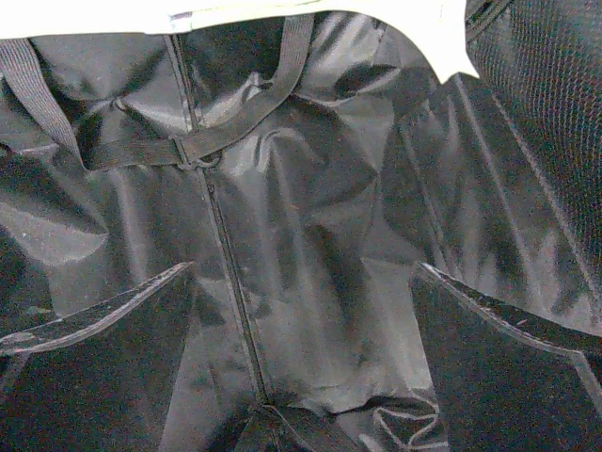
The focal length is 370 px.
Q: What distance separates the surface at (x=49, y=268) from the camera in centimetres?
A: 27.9 centimetres
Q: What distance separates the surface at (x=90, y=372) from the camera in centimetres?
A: 7.7 centimetres
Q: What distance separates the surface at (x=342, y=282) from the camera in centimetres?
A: 32.0 centimetres
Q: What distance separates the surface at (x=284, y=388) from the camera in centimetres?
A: 29.7 centimetres
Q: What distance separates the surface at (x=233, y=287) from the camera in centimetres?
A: 31.2 centimetres
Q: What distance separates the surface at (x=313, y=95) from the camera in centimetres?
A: 34.4 centimetres
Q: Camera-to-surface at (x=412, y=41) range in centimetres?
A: 29.3 centimetres
